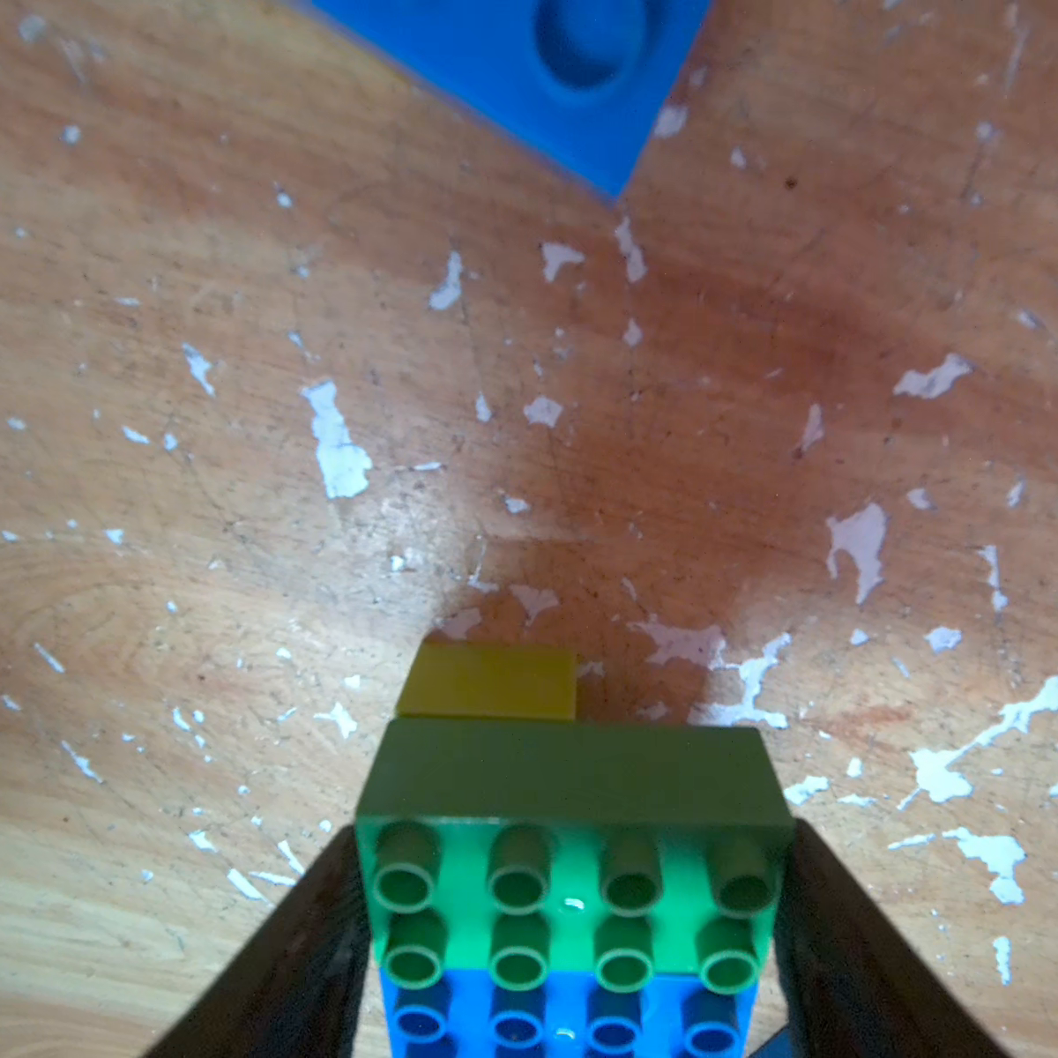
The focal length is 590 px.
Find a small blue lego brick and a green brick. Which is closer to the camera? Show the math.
Small blue lego brick: at (585, 93), depth ≈ 4.9 cm
Green brick: at (621, 813), depth ≈ 7.9 cm
Compare the depths: 4.9 < 7.9
Closer to the camera: small blue lego brick
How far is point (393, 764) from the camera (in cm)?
8.5
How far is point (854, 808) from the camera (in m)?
0.136
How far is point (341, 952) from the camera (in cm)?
7.5
